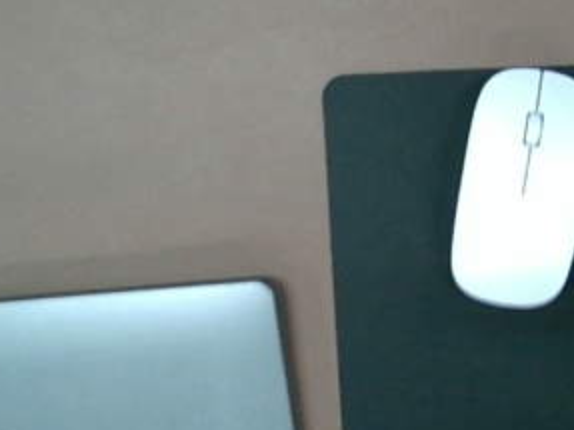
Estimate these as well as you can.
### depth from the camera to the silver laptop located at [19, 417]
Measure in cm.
44.4 centimeters

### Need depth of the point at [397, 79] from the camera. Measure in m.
0.374 meters

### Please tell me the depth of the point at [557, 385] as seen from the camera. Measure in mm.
378 millimeters

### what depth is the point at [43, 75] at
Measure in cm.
41.9 centimeters

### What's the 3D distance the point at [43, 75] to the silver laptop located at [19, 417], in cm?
18.2 centimeters

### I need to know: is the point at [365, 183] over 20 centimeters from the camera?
Yes

